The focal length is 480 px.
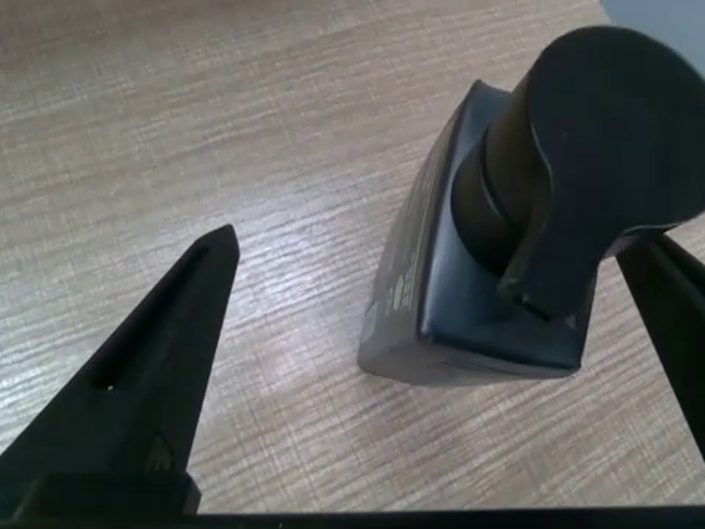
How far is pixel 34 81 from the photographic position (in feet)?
0.628

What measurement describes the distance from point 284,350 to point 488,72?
0.156m

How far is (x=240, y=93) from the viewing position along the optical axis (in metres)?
0.201

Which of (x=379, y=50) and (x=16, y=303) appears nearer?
(x=16, y=303)

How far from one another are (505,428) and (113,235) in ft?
0.523

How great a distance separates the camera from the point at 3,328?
165 mm

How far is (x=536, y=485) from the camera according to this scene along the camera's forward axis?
0.170m

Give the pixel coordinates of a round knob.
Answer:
(507, 279)

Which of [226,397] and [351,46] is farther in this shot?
[351,46]

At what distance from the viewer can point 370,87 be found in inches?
8.24

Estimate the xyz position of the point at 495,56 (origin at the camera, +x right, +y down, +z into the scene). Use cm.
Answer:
(6.8, -9.9, 22.3)

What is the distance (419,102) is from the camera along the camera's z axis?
0.689 ft

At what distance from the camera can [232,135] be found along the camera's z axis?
19.5 centimetres

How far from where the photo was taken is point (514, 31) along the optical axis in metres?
0.228

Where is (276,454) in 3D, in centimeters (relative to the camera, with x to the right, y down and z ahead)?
(-2.5, 6.4, 16.3)

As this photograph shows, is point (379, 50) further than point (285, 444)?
Yes

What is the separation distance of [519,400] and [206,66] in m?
0.184

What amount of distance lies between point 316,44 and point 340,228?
0.087 m
